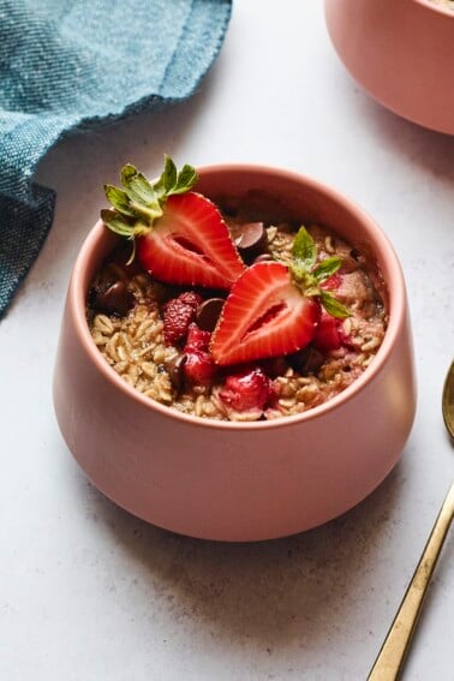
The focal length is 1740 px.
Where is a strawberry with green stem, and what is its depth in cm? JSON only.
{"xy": [173, 228], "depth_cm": 59.6}
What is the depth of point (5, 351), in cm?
65.6
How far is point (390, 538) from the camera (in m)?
0.610
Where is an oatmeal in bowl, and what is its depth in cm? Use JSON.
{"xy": [234, 352], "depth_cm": 57.9}
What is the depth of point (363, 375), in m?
0.570
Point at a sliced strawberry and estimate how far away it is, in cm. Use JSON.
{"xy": [263, 316], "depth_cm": 58.0}
